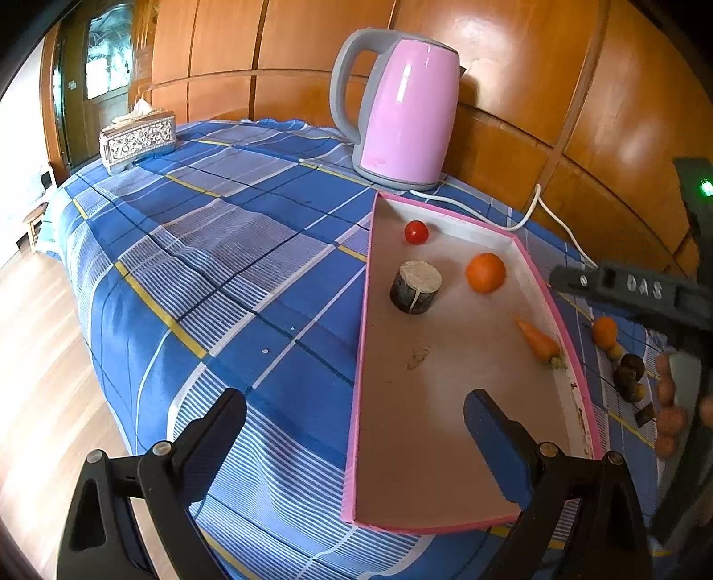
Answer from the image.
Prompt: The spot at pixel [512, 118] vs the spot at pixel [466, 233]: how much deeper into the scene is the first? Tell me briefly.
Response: It's 5.1 cm deeper.

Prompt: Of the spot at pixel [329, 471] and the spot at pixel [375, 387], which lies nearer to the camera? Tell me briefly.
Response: Closer: the spot at pixel [329, 471]

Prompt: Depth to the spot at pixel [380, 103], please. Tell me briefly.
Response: Looks like 29.4 cm.

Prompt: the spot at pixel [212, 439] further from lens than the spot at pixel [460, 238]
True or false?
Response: false

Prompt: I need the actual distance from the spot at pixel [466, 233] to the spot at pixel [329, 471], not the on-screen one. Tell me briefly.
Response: Estimated: 29.2 cm.

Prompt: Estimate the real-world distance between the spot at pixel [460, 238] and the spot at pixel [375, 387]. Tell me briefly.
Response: My estimate is 23.0 cm.

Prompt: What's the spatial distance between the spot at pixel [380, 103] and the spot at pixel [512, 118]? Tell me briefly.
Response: roughly 28.0 cm

